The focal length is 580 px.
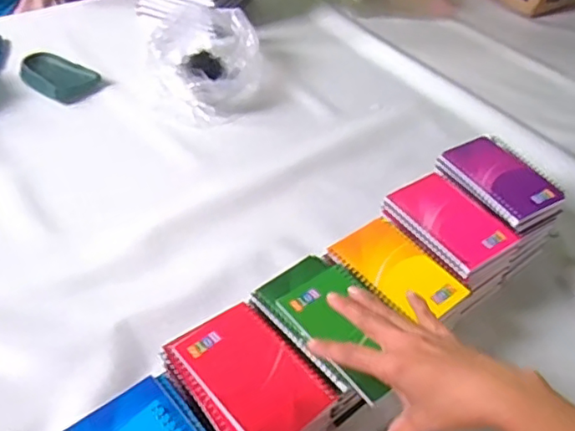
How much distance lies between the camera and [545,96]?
0.961 meters

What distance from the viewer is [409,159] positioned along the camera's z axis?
83.3cm

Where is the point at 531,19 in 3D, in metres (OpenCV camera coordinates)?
(0.483, -0.388, 1.130)

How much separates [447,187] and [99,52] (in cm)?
62.6

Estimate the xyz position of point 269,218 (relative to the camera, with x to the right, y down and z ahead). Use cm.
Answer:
(-2.3, 0.4, 73.5)

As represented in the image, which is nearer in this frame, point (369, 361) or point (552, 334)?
point (369, 361)

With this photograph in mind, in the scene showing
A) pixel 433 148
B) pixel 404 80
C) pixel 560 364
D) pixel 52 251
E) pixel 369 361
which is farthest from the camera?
pixel 404 80

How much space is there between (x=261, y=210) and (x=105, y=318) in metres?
0.241

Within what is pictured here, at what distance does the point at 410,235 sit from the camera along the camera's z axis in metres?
0.626

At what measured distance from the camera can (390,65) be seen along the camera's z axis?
99.5cm

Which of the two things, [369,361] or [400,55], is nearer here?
[369,361]

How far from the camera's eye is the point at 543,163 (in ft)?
2.794

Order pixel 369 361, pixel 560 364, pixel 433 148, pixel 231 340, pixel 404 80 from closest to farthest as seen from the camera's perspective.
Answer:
pixel 369 361
pixel 231 340
pixel 560 364
pixel 433 148
pixel 404 80

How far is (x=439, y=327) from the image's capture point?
0.464 m

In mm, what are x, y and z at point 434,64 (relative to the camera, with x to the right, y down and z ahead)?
(255, -263, 997)

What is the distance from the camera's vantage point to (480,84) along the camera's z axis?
3.145 feet

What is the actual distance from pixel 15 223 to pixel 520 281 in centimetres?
60.7

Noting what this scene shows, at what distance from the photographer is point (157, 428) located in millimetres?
375

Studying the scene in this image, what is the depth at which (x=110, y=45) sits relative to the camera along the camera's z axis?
3.208ft

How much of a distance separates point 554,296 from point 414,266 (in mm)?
206

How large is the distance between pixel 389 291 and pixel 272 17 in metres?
0.685

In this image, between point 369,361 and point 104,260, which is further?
point 104,260

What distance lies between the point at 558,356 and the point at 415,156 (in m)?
0.342
